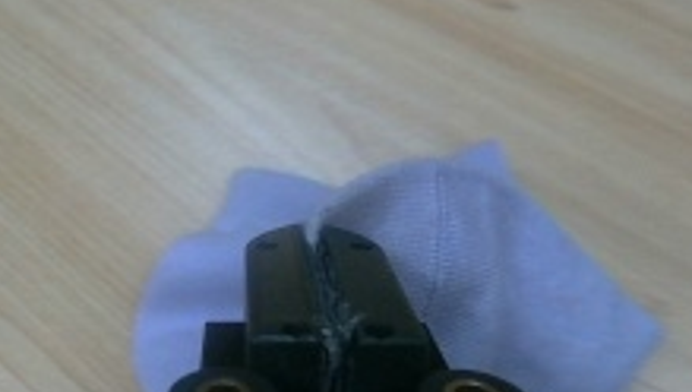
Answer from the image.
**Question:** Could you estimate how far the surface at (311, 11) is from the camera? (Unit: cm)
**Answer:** 21.1

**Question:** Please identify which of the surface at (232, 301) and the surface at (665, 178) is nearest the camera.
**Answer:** surface at (232, 301)

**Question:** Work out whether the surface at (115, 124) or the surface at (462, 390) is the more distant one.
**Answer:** surface at (115, 124)

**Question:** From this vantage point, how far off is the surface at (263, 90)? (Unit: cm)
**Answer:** 19.8

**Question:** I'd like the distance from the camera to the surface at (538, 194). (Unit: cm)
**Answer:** 18.5

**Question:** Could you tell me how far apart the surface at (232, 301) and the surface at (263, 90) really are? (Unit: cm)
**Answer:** 6.6

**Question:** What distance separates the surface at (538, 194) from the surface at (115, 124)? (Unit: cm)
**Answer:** 11.6

